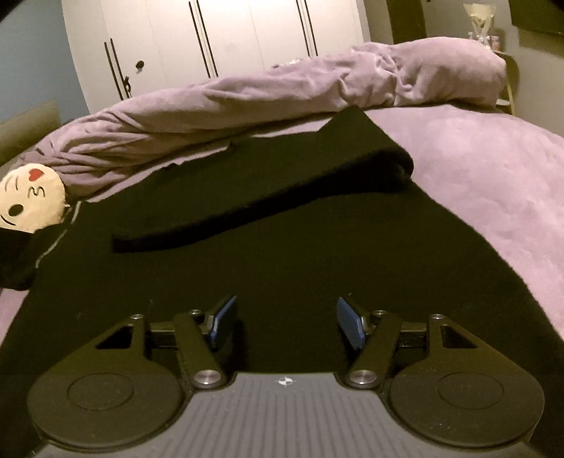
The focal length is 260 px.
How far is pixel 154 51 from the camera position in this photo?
5.029ft

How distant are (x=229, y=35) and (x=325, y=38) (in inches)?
29.59

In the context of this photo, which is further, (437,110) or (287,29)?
(287,29)

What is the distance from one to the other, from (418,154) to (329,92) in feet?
0.969

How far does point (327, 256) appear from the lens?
7.86 inches

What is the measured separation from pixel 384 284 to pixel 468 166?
240 millimetres

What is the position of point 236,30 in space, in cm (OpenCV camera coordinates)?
(-36.7, -159.4, 153.8)

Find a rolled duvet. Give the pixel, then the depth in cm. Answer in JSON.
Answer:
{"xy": [247, 95], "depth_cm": 50.8}

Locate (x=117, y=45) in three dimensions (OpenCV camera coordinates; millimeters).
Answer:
(-1403, -1620, 1416)

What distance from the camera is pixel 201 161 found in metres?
0.459

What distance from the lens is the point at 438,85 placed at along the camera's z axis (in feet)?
1.508

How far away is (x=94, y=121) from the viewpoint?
0.584 m

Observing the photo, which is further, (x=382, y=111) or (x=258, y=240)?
(x=382, y=111)

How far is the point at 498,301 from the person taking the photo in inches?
4.70

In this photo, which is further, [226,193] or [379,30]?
[379,30]

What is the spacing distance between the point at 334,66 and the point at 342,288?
57.3cm

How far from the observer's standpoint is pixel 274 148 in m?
0.420

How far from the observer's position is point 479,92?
1.406 ft

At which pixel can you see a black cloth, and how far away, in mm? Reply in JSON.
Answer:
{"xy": [282, 247], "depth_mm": 221}

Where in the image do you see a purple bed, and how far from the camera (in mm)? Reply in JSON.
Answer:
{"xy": [494, 183], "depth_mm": 233}
